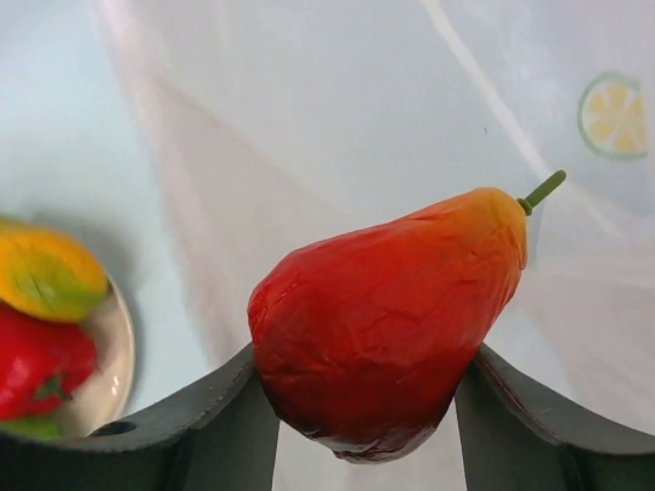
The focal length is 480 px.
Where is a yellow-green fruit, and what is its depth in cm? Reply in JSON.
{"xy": [41, 271], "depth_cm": 31.8}
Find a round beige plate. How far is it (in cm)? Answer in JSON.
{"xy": [97, 404], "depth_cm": 37.5}
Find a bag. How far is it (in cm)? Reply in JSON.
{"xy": [305, 118], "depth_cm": 37.9}
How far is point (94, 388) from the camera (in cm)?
37.6
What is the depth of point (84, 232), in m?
0.386
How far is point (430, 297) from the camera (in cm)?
10.7
